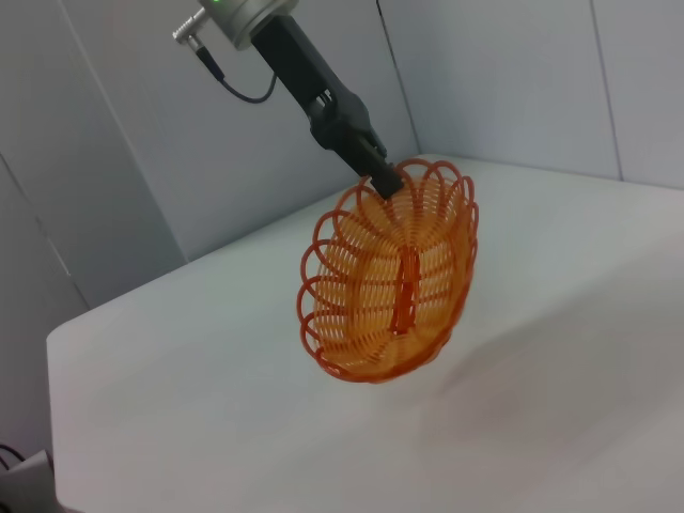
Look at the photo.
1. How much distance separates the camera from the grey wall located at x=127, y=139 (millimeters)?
~865 mm.
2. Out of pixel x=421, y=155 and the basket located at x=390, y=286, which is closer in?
The basket located at x=390, y=286.
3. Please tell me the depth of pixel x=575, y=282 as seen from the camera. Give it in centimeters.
~52.5 cm.
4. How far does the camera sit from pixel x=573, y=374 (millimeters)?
~421 mm.
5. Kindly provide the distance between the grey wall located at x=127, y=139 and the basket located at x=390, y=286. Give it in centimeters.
~55.0 cm.
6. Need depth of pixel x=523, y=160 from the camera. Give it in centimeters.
~81.1 cm.
